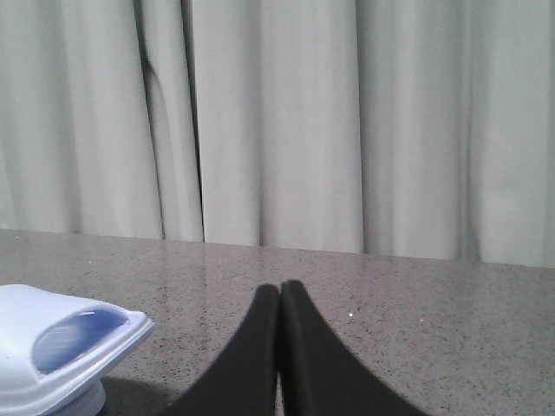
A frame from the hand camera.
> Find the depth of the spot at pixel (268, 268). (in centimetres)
~59.8 centimetres.
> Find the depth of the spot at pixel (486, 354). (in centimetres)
~38.9 centimetres.
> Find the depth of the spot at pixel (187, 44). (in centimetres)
~67.3 centimetres.
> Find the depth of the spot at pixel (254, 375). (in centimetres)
~7.2 centimetres.
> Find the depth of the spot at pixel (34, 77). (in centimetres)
~71.7 centimetres.
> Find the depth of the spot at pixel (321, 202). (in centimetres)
~65.9 centimetres.
